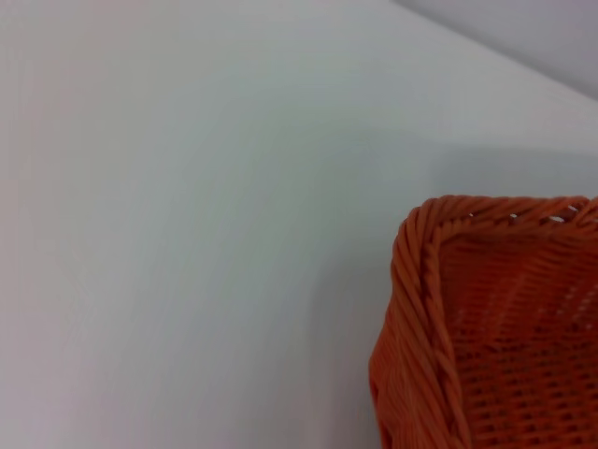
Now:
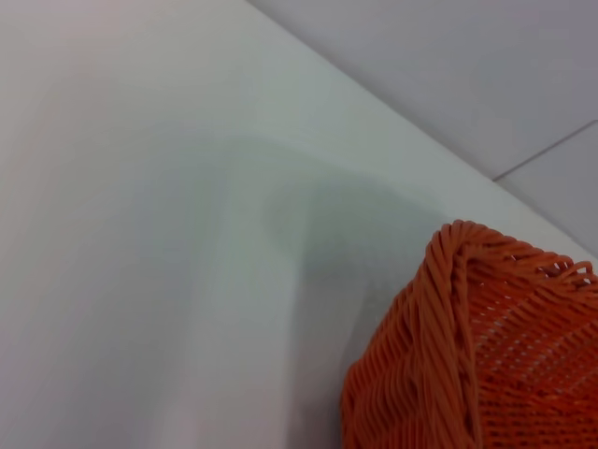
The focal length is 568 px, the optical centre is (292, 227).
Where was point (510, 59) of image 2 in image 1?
out of view
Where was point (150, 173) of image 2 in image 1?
[395, 206]
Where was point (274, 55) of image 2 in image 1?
[477, 80]
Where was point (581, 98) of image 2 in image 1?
out of view
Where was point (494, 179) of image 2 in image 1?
out of view
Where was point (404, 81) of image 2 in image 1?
out of view
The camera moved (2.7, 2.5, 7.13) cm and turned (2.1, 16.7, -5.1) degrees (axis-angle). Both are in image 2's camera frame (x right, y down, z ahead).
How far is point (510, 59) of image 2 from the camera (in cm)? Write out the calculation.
In image 1: out of view, so can't triangulate
Estimated depth ≈ 36.8 cm
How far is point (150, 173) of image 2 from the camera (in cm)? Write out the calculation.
In image 1: (395, 206)
Lens distortion: small
Without the rotation = (395, 206) rotated by (-2.1, -16.7, 5.1) degrees = (229, 229)
Disparity in x = 229 - 150 = 79 px
Pixels from centre = 229 - 292 = -63 px
Depth = (focal length · move right - pixels from centre · move ahead) / disparity = (568 · 2.7 - (-63) · 7.13) / 79 = (1533.6 - (-449.19)) / 79 = 1982.79 / 79 = 25.1 cm
